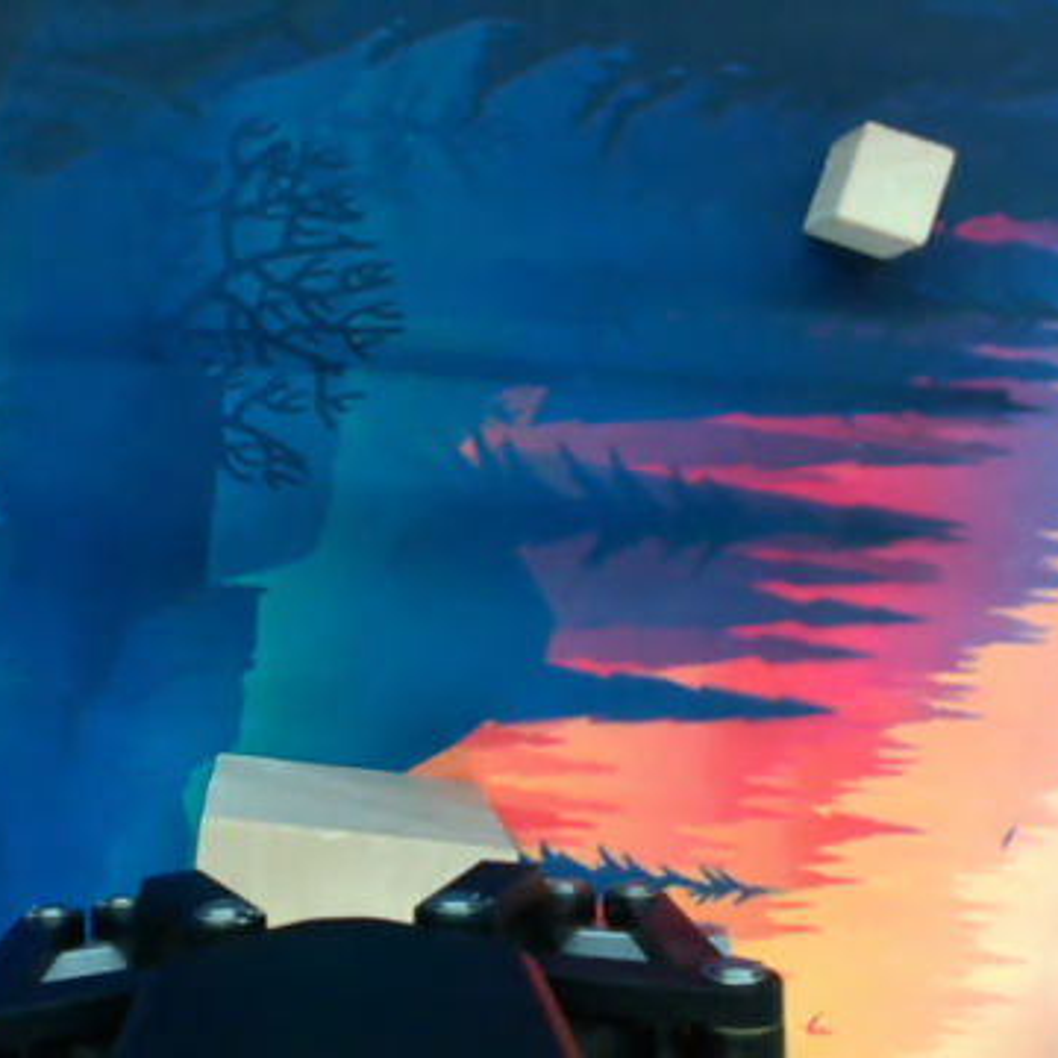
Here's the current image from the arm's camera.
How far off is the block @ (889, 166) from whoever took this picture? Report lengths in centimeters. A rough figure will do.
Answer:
27
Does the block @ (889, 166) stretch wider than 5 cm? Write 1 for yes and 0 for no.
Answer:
0
